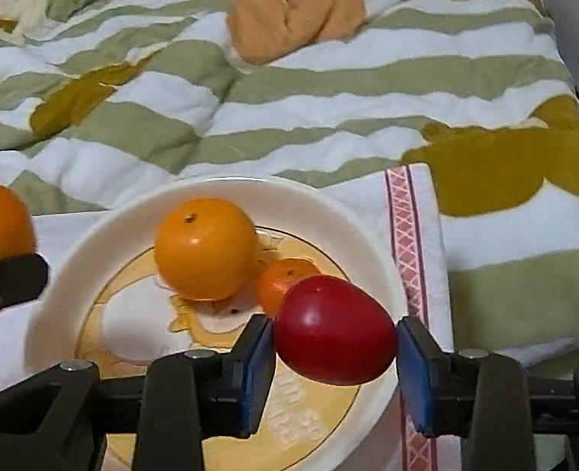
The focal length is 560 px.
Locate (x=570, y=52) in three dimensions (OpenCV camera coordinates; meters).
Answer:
(0.560, -0.361, 0.997)

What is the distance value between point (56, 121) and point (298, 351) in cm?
72.3

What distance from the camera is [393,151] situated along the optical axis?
565 millimetres

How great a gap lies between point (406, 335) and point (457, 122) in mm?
579

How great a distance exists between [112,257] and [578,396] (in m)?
0.294

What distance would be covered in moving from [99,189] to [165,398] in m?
0.589

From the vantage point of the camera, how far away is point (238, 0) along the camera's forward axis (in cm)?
82.8

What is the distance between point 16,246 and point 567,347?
42.8 centimetres

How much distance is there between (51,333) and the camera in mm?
293

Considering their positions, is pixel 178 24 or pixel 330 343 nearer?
pixel 330 343

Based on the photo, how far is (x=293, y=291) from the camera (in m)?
0.144

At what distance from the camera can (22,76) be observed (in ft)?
2.721

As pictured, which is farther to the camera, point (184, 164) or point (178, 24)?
point (178, 24)

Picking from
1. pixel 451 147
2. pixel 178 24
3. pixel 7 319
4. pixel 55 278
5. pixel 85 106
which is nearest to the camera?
pixel 55 278

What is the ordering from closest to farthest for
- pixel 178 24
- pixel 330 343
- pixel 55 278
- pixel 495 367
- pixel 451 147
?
pixel 495 367
pixel 330 343
pixel 55 278
pixel 451 147
pixel 178 24

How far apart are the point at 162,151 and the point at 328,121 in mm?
209

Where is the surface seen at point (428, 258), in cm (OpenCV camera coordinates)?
(8.1, 1.4, 32.3)

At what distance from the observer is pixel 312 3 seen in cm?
82.7

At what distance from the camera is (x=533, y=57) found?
27.66 inches

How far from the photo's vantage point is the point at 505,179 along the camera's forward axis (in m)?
0.470

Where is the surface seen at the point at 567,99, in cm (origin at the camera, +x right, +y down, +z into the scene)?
(32.6, -15.7, 59.7)

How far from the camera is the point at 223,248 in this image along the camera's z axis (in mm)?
292

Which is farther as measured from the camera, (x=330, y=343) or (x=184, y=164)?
(x=184, y=164)
